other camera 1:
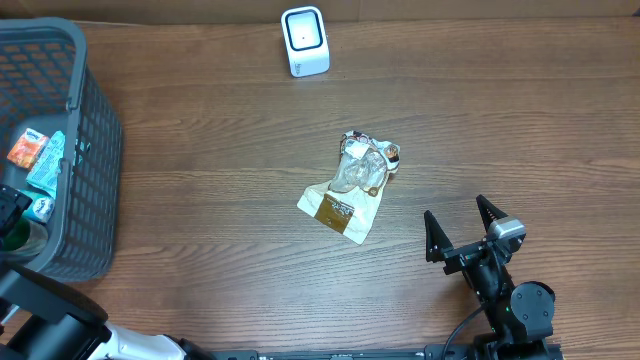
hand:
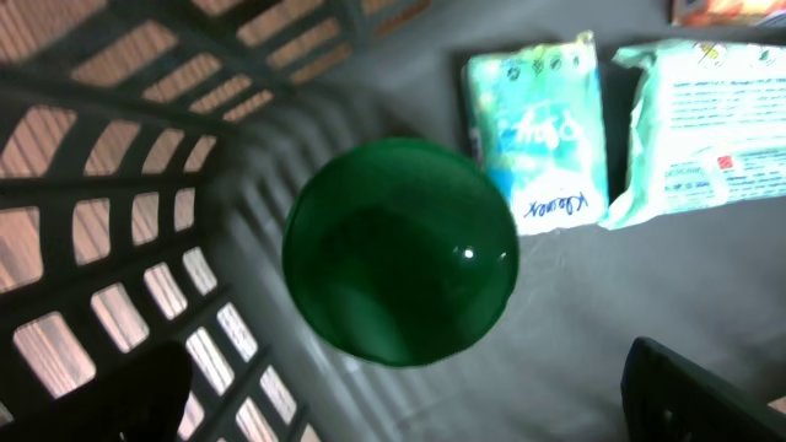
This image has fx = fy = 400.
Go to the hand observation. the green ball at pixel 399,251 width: 0.064 metres.
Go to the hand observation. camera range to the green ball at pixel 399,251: 0.109 metres.
